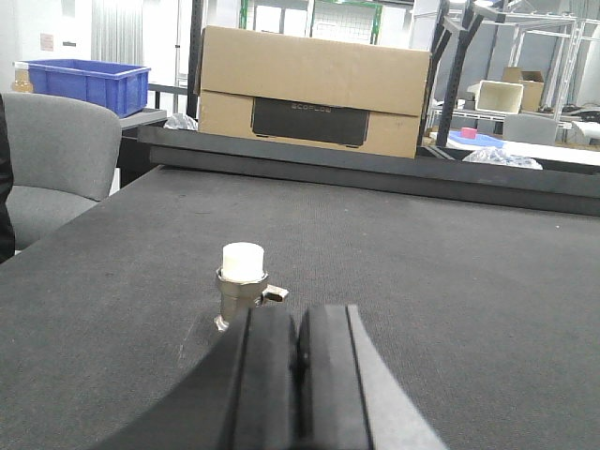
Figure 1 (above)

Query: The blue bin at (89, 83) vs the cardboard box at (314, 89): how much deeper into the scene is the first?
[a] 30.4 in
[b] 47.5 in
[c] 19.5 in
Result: c
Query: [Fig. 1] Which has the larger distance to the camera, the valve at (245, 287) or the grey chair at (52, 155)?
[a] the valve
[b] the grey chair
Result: b
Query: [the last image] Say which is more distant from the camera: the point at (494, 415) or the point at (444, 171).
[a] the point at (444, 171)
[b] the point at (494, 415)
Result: a
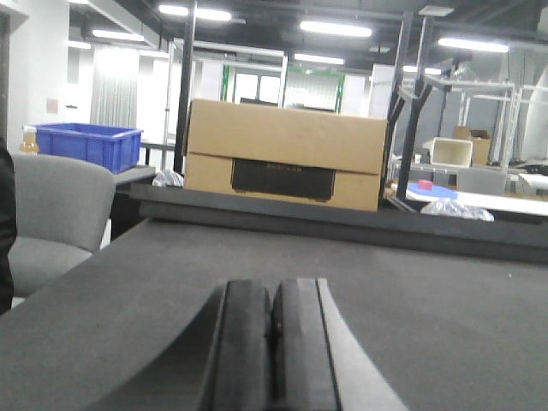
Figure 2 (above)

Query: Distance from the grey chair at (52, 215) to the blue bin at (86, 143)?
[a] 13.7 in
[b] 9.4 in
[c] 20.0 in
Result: a
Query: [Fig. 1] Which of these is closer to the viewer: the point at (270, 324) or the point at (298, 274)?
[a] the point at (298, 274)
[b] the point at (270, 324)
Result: b
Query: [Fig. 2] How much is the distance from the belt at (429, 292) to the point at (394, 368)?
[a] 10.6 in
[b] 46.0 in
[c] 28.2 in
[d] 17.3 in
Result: a
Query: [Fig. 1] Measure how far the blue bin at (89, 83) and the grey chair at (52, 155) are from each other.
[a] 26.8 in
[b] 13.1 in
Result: b
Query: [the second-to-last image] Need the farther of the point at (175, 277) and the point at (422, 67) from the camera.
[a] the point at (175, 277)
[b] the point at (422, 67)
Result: b
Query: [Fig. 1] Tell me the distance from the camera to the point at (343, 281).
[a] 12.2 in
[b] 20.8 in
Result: b
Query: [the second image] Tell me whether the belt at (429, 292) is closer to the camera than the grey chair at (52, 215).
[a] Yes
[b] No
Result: a
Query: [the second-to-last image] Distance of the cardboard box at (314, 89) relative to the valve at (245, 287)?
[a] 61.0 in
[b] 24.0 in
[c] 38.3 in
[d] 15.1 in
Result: b
